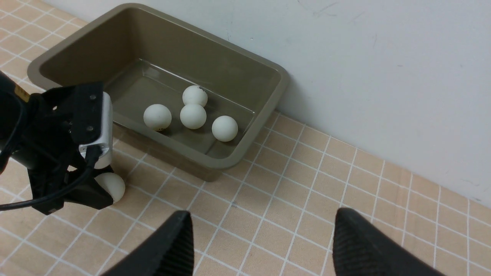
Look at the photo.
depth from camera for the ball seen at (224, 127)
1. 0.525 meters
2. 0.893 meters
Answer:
1. 0.525 meters
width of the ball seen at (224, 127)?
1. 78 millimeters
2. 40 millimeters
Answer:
2. 40 millimeters
